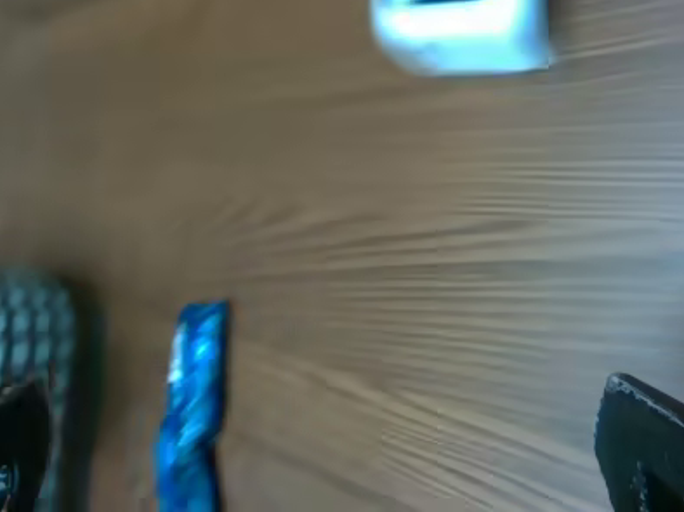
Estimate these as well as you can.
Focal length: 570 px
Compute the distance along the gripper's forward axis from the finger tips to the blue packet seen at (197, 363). 30.6 centimetres.
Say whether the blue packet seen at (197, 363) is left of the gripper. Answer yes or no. Yes.
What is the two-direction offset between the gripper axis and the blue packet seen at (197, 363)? 10.8 centimetres to the left, then 25.8 centimetres down.
